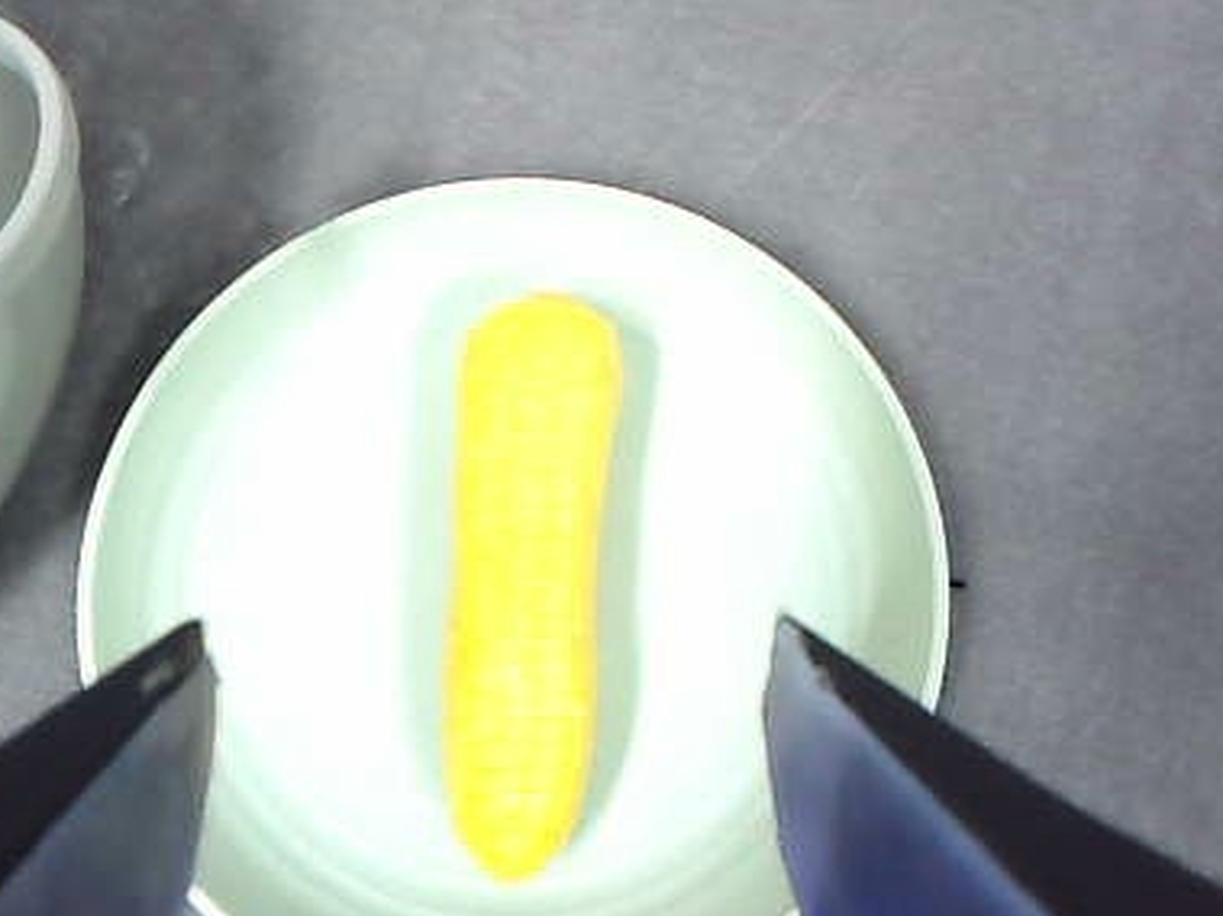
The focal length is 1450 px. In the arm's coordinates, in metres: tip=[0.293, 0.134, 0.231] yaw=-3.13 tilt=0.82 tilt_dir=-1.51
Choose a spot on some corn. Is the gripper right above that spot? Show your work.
Corn: pixel (543, 349)
Spot straight below the gripper: (532, 907)
Gap right in the picture: about 0.003 m
Gap up in the picture: about 0.117 m
Picture right, in the arm's axes = (cos(yaw), sin(yaw)) = (cos(-3.13), sin(-3.13)) = (-1.000, -0.012)
Picture up, in the arm's axes = (-sin(yaw), cos(yaw)) = (0.012, -1.000)
Move = gap right * picture right + gap up * picture up = 0.003 * (-1.000, -0.012) + 0.117 * (0.012, -1.000) = (-0.002, -0.117) m
New position = tip + move = (0.293, 0.134) + (-0.002, -0.117) = (0.291, 0.017) m
Distance to move = sqrt((-0.002)^2 + (-0.117)^2) = 0.117 m
Lined up (within 0.02 m)? 0.117 >= 0.02, so no
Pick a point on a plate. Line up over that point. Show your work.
Plate: pixel (279, 475)
Spot straight below the gripper: (532, 907)
Gap right in the picture: about -0.064 m
Gap up in the picture: about 0.102 m
Picture right, in the arm's axes = (cos(yaw), sin(yaw)) = (cos(-3.13), sin(-3.13)) = (-1.000, -0.012)
Picture up, in the arm's axes = (-sin(yaw), cos(yaw)) = (0.012, -1.000)
Move = gap right * picture right + gap up * picture up = -0.064 * (-1.000, -0.012) + 0.102 * (0.012, -1.000) = (0.065, -0.101) m
New position = tip + move = (0.293, 0.134) + (0.065, -0.101) = (0.358, 0.033) m
Distance to move = sqrt(0.065^2 + (-0.101)^2) = 0.120 m
Lined up already (within 0.02 m)? 0.120 >= 0.02, so no
